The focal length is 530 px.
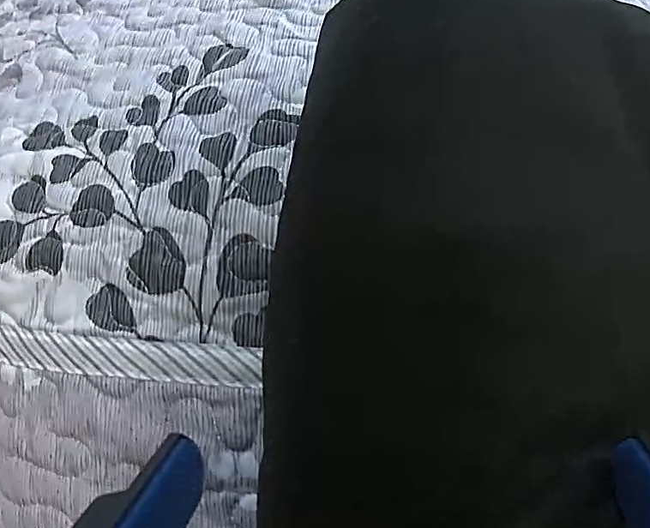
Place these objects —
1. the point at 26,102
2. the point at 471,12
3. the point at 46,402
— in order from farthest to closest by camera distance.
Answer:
the point at 26,102, the point at 46,402, the point at 471,12

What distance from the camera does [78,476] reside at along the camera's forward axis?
175mm

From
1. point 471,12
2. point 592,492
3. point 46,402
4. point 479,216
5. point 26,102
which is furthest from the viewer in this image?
point 26,102

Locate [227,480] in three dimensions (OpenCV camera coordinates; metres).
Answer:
(-0.037, 0.076, 0.176)

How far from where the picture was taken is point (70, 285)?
0.674 feet

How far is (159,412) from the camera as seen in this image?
0.187m

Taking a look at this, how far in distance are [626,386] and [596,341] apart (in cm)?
1.4

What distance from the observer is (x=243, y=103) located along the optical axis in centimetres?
24.3

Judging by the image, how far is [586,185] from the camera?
5.22 inches

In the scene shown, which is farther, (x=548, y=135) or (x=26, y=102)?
(x=26, y=102)

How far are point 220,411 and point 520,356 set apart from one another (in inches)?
4.51

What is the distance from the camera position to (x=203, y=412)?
0.187 m

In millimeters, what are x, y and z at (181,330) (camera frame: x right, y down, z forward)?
(-57, 25, 202)

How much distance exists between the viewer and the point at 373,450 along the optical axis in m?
0.120

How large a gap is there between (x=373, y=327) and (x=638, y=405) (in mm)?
71

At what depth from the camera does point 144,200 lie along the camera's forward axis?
0.220 metres

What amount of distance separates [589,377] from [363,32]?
5.11 inches

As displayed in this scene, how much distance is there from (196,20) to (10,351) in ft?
0.667

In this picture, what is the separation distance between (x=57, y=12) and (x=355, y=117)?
270mm

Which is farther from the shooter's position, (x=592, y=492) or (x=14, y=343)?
(x=14, y=343)

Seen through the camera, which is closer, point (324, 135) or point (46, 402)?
point (324, 135)

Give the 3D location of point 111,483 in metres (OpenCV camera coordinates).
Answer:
(-0.083, 0.079, 0.174)

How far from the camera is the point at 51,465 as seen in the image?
176mm
